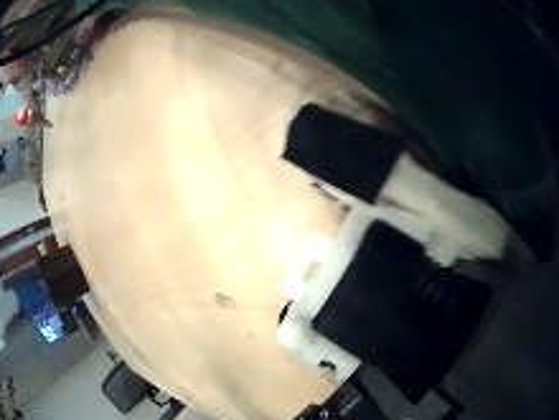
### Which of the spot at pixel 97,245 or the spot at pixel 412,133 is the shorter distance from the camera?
The closer one is the spot at pixel 412,133.

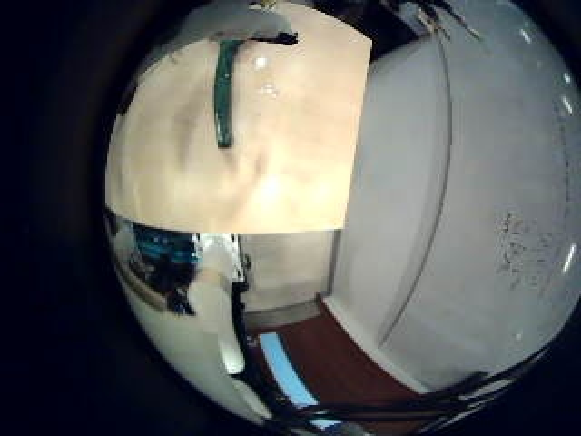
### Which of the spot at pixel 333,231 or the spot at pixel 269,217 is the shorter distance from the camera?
The closer one is the spot at pixel 269,217.

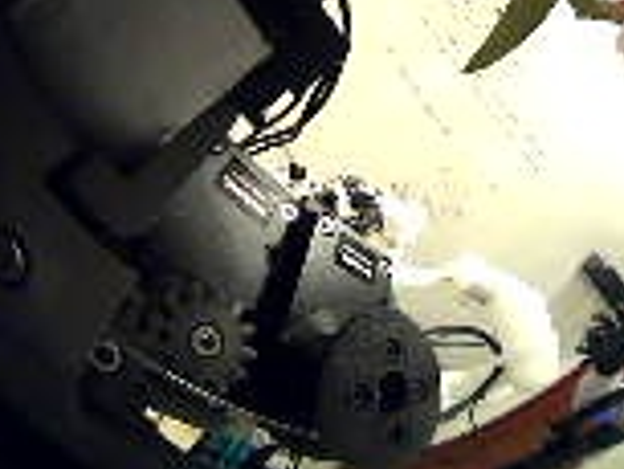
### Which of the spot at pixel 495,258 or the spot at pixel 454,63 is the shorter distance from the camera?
The closer one is the spot at pixel 454,63.

